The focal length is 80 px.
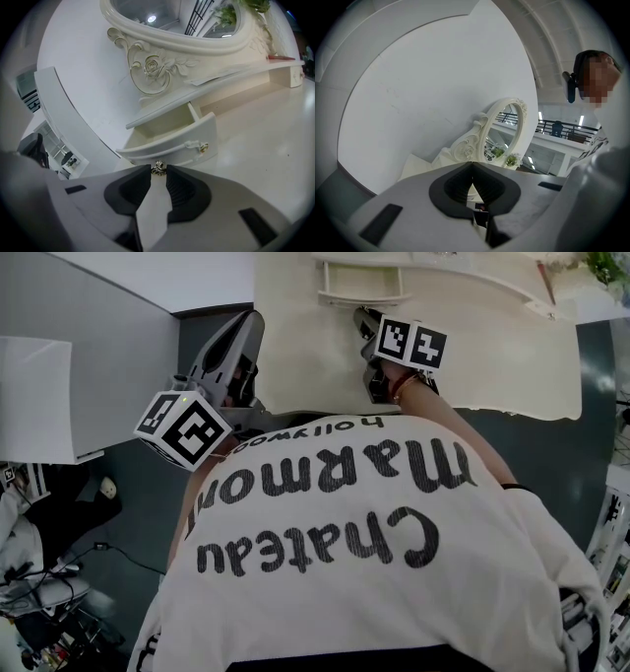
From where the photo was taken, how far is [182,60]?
173 mm

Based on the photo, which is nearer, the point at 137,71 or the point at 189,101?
the point at 189,101

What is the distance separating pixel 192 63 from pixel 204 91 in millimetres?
142

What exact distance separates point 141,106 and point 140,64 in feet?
0.49

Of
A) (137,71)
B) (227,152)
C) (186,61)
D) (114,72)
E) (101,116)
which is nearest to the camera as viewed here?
(227,152)

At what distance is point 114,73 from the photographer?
11.88 inches

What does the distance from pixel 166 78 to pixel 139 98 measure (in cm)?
18.1

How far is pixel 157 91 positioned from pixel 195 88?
0.14 metres

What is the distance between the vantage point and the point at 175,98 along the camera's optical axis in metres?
0.13

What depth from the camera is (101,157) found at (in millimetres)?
649

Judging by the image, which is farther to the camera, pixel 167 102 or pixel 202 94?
pixel 167 102

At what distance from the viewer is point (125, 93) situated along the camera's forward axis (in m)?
0.35

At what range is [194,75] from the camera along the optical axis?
18.9 centimetres

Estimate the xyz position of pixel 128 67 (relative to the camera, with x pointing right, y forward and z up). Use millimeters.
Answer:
(-94, 207, 190)

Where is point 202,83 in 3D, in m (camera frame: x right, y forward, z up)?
(0.074, 0.107, 0.070)

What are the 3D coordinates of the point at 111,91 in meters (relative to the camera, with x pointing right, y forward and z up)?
(-0.251, 0.360, 0.188)

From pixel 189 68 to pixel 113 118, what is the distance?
0.49 metres

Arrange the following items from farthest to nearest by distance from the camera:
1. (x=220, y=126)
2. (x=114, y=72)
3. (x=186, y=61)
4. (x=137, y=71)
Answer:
(x=114, y=72), (x=137, y=71), (x=186, y=61), (x=220, y=126)

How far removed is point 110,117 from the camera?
18.57 inches

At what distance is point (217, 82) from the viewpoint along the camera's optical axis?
9.6 centimetres

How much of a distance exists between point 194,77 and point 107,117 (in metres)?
0.55

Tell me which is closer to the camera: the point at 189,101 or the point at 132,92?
the point at 189,101

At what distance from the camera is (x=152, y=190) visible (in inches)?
5.05
